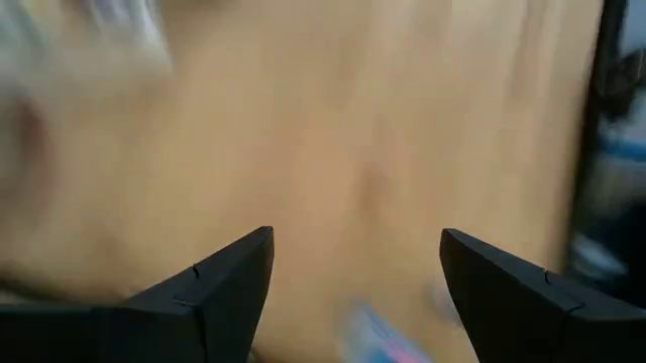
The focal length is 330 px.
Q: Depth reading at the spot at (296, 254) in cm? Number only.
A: 36.1
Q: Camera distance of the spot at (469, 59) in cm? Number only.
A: 41.6
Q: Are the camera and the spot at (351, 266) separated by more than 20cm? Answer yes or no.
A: Yes
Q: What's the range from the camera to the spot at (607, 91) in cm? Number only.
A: 37.8
